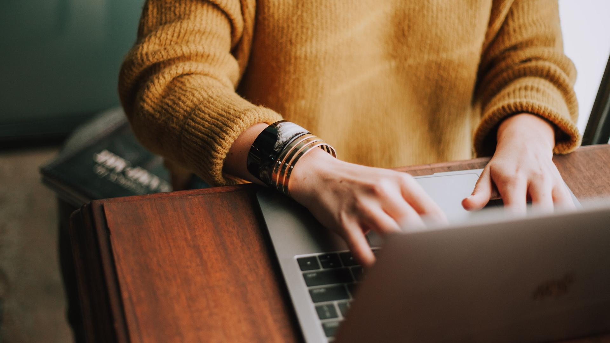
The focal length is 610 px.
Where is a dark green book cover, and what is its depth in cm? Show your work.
Position in the image: (105, 163)
Edges: (41, 168), (161, 161)
Apparent size = √((161 − 41)² + (168 − 161)²) = 120 px
Real size ≈ 23.7 cm
Distance from the camera = focal length × real size ÷ apparent size = 610 × 23.7 ÷ 120 = 120.5 cm
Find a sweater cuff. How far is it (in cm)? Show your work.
Position in the image: (530, 104)
Edges: (481, 118), (576, 110)
Apparent size = √((576 − 481)² + (118 − 110)²) = 95 px
Real size ≈ 10.5 cm
Distance from the camera = focal length × real size ÷ apparent size = 610 × 10.5 ÷ 95 = 67.4 cm
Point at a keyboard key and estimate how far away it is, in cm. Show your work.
Position in the image: (328, 277)
Edges: (304, 278), (350, 275)
Apparent size = √((350 − 304)² + (278 − 275)²) = 46 px
Real size ≈ 3.6 cm
Distance from the camera = focal length × real size ÷ apparent size = 610 × 3.6 ÷ 46 = 47.7 cm
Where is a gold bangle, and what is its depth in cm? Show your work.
Position in the image: (285, 155)
Edges: (271, 180), (307, 133)
Apparent size = √((307 − 271)² + (180 − 133)²) = 59 px
Real size ≈ 5.3 cm
Distance from the camera = focal length × real size ÷ apparent size = 610 × 5.3 ÷ 59 = 54.8 cm
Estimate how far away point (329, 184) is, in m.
0.527
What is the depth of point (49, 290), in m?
1.213
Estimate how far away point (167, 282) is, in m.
0.464
